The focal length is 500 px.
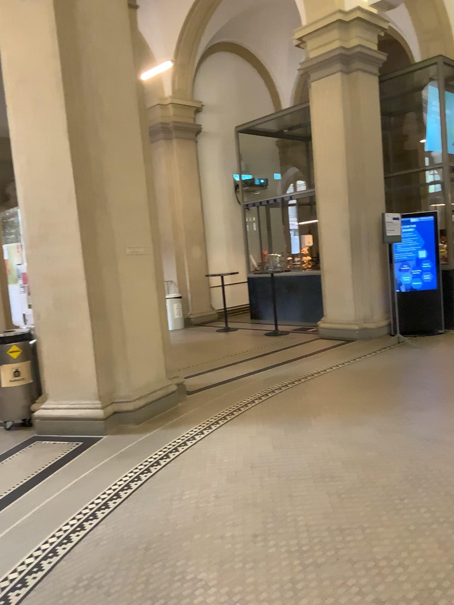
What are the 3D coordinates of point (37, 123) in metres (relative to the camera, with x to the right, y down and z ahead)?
(-1.62, -1.52, 4.30)

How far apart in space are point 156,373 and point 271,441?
1580 mm

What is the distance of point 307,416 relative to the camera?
4359 mm

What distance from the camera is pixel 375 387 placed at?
4957 millimetres

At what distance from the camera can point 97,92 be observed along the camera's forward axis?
445cm

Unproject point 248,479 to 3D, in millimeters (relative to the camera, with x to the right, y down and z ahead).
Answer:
(131, 1151, 3244)

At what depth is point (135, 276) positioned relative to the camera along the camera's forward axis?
470cm

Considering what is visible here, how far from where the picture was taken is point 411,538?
2.46m

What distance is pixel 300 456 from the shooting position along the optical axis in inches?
139

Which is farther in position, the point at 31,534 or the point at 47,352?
the point at 47,352

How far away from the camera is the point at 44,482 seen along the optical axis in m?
3.47

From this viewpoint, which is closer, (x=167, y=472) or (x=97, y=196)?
(x=167, y=472)

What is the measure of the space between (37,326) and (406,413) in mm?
3287

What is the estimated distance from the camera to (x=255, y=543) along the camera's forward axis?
254cm

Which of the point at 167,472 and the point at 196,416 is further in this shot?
the point at 196,416

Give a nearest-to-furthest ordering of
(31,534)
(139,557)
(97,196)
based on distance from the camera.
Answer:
(139,557), (31,534), (97,196)

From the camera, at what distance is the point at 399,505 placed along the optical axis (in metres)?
2.77

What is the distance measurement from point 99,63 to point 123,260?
5.71 ft

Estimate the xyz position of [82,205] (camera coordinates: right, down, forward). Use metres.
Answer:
(-1.26, -0.83, 4.39)

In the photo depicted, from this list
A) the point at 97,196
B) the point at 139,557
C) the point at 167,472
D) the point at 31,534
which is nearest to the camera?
the point at 139,557

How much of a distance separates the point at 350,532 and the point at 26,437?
3.00 metres

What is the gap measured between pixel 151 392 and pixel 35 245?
1.74 metres

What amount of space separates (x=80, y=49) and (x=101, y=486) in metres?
3.57
